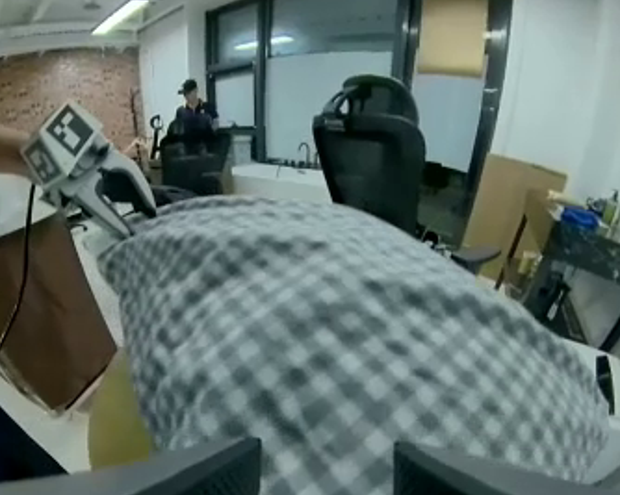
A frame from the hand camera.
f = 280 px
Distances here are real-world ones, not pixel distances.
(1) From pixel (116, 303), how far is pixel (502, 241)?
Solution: 291.5 centimetres
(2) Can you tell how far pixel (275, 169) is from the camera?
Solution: 315.8 centimetres
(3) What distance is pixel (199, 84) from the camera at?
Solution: 349.1 centimetres
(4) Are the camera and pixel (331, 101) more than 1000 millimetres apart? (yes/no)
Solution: no
